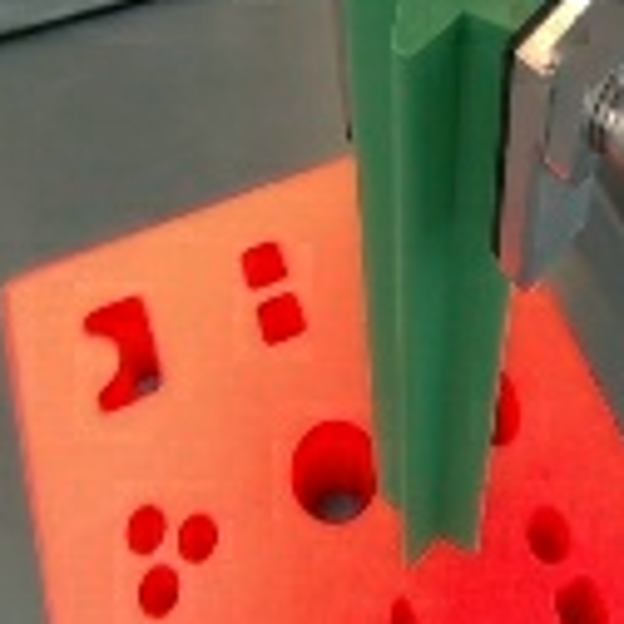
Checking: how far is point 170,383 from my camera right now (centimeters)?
Roughly 33.6 centimeters from the viewpoint.

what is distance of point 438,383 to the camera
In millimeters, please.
About 177 millimeters from the camera.

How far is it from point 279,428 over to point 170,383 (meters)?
Just about 0.049 meters.

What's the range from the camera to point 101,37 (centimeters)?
It's 51.4 centimeters away.

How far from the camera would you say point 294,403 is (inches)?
13.0 inches.

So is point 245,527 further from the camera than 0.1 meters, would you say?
yes

